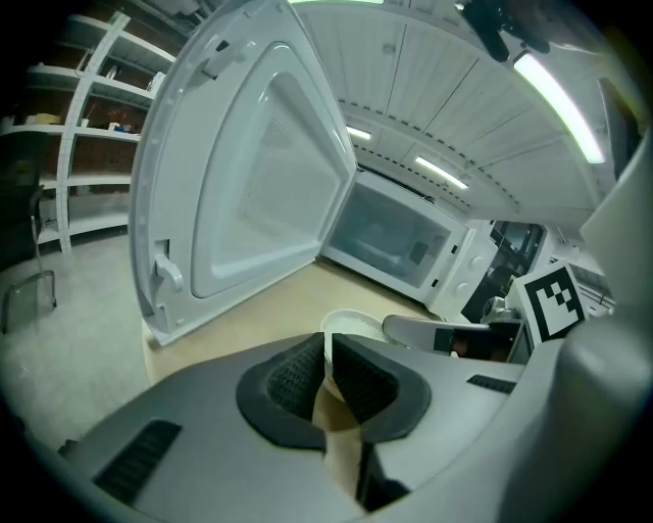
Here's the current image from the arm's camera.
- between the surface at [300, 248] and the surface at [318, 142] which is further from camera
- The surface at [300, 248].
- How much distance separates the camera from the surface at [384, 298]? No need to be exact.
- 0.35 m.
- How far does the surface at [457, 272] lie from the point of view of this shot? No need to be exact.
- 0.32 m.
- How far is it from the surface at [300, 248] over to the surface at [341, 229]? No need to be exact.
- 0.16 m.
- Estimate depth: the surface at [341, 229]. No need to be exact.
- 0.39 m.
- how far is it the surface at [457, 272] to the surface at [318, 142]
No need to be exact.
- 0.41 m.
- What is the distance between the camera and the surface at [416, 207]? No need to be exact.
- 0.33 m.
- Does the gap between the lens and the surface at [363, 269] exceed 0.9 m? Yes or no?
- No.
